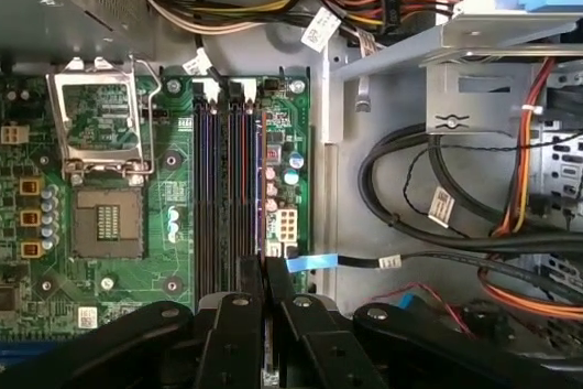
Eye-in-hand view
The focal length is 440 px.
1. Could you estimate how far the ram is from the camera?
25 cm
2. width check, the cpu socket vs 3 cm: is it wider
Yes
